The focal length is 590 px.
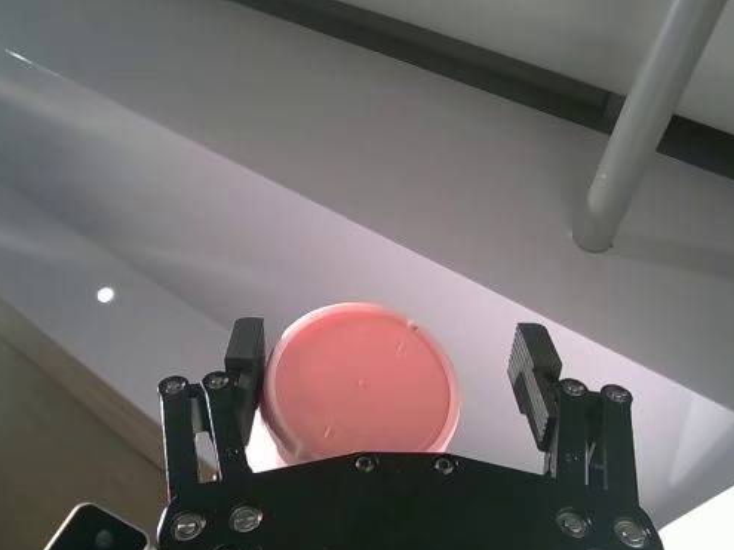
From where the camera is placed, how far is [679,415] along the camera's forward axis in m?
0.620

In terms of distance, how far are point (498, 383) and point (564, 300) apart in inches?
7.08

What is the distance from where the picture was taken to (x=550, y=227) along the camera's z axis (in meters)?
0.745

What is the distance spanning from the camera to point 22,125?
123.7 cm

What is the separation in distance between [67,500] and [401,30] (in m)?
1.123

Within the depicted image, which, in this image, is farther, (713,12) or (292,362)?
(713,12)

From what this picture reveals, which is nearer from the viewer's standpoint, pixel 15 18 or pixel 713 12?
pixel 713 12

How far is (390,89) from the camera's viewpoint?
954 millimetres

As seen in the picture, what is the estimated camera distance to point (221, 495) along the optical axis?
0.373 ft

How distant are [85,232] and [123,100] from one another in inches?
25.66

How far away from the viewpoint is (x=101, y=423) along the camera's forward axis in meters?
1.250

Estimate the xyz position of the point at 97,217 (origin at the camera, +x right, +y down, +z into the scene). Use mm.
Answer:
(-628, -134, 1334)

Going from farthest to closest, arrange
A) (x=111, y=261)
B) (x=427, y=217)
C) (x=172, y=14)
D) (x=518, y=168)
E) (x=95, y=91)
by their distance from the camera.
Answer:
(x=111, y=261), (x=172, y=14), (x=95, y=91), (x=518, y=168), (x=427, y=217)

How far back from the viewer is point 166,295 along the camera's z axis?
1371 mm

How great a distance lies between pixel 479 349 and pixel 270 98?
517mm

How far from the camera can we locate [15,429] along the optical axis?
1.247 m

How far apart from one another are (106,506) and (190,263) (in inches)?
20.26

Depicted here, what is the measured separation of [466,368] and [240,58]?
65.5cm

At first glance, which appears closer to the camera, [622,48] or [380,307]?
[380,307]

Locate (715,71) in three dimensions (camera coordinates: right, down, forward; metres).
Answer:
(0.428, -0.249, 0.719)

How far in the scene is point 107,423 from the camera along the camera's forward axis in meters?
1.237

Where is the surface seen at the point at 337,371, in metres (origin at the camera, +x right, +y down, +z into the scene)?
(-0.009, 0.027, 0.166)

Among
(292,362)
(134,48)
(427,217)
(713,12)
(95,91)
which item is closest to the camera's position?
(292,362)
